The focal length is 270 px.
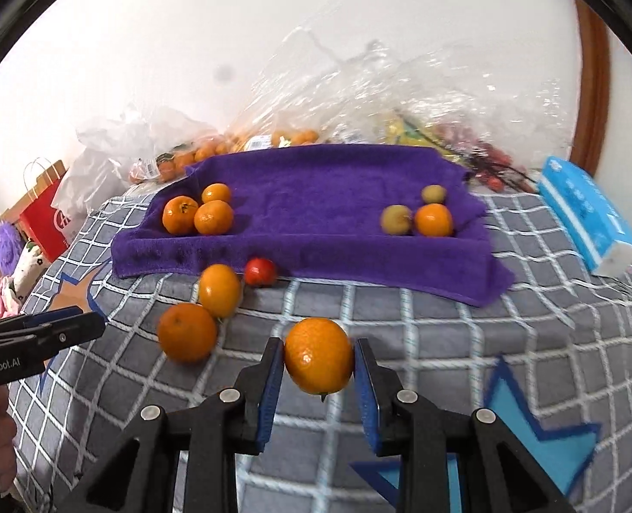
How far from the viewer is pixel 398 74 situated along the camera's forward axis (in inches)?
12.14

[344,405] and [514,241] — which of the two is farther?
[514,241]

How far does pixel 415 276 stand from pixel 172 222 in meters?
0.238

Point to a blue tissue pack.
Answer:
(589, 214)

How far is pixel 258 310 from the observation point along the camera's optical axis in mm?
192

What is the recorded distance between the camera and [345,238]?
0.187m

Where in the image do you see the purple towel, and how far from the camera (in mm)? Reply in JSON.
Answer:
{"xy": [322, 192], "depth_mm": 304}

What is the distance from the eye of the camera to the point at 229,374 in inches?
5.94

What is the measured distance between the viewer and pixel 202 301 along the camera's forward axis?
0.595 ft

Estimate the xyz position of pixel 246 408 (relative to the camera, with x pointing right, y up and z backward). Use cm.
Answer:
(-2.1, -4.5, -6.9)

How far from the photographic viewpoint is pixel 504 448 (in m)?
0.043

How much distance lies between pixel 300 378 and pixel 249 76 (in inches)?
20.18

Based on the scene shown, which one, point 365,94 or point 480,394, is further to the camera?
point 365,94

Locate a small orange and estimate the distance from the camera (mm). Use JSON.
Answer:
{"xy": [433, 219], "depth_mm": 207}

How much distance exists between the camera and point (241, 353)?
16.4cm

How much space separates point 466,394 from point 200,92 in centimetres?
61.7

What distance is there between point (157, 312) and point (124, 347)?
4.4 cm

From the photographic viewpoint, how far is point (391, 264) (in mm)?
187

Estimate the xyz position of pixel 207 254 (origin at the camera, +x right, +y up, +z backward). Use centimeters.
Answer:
(-9.1, 0.3, -21.0)

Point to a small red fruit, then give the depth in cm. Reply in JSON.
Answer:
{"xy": [260, 271], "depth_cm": 19.3}

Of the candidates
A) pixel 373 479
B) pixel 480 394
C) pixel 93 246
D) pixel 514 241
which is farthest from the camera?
pixel 93 246
